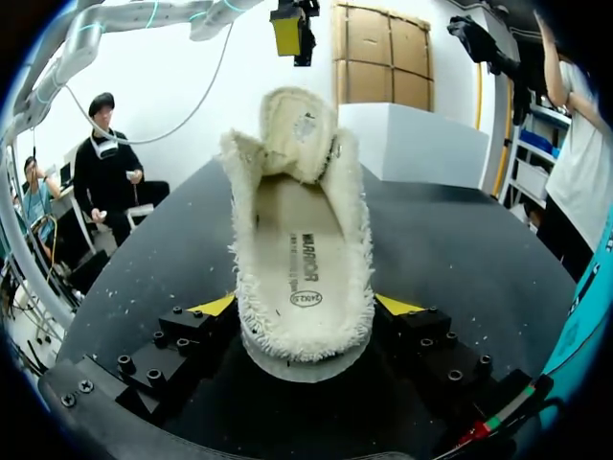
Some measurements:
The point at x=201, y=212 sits 24.0 centimeters from the camera.
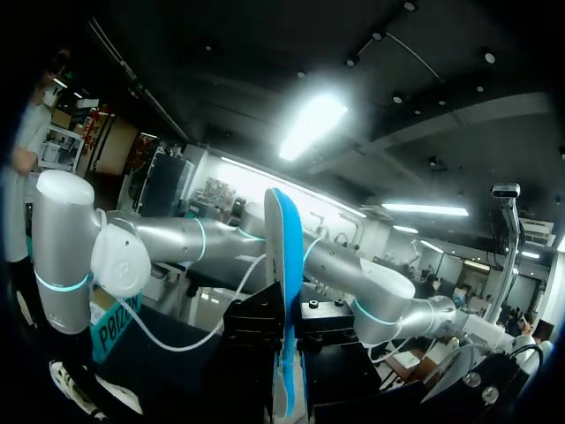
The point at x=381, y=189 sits 489.3 centimeters from the camera.
